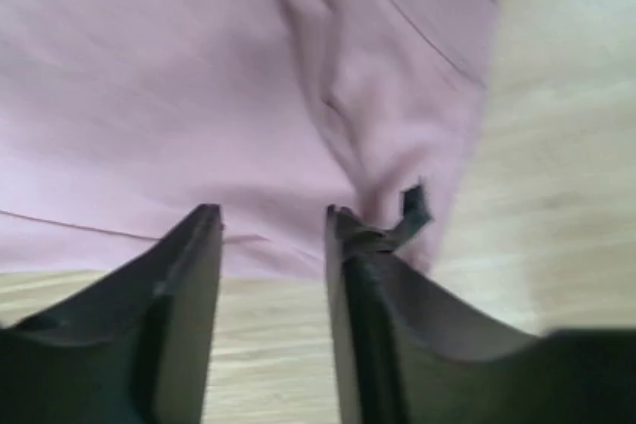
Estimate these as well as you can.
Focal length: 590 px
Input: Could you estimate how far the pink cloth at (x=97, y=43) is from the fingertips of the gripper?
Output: about 104 millimetres
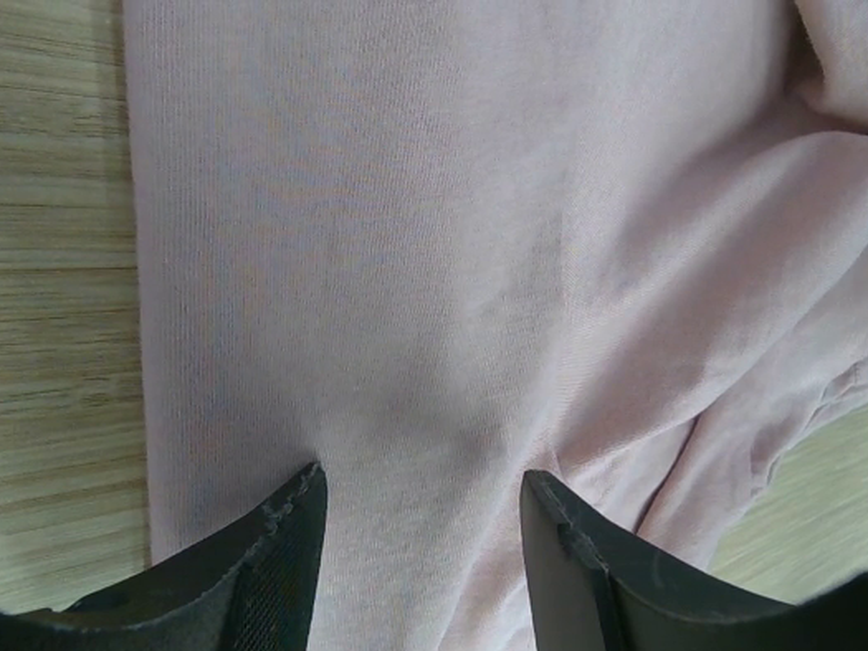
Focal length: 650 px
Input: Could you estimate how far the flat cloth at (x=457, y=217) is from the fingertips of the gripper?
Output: about 59 millimetres
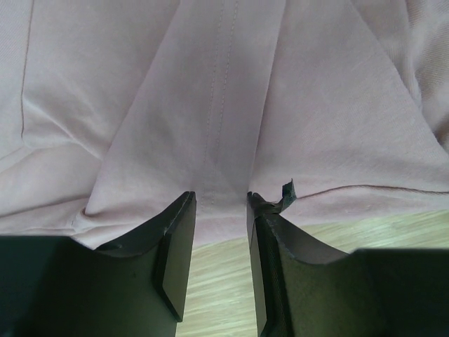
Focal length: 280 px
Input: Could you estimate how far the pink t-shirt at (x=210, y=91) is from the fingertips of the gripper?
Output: about 59 millimetres
